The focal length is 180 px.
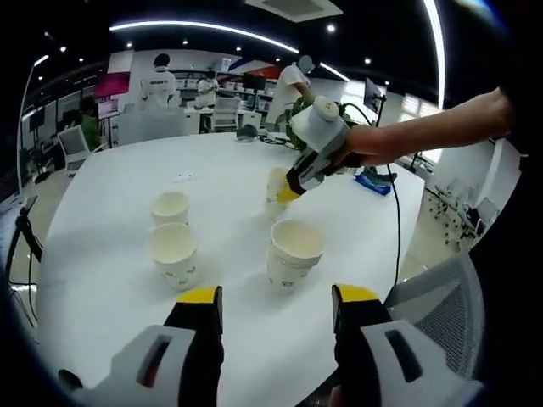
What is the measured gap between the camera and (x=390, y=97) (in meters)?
3.90

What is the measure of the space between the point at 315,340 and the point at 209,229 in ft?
0.94

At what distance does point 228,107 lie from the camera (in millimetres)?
2623

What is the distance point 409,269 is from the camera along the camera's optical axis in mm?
1436

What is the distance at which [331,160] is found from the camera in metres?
0.27

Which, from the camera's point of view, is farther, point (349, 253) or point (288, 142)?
point (288, 142)

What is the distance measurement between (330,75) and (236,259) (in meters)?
6.45

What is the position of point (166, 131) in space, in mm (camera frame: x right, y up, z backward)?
(-661, 440, -876)

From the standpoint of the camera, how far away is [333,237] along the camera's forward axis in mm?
402

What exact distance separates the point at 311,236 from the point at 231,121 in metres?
3.00

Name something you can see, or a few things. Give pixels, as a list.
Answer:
- round white table (102, 212)

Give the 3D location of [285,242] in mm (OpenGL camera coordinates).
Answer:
(14, -55, -252)

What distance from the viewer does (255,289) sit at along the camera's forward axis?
0.849 ft

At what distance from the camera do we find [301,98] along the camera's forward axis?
82.1cm

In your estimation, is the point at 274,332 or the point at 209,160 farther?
the point at 209,160

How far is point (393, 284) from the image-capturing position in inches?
11.59

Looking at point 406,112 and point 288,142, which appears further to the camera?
point 406,112

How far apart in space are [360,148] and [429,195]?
4932 millimetres
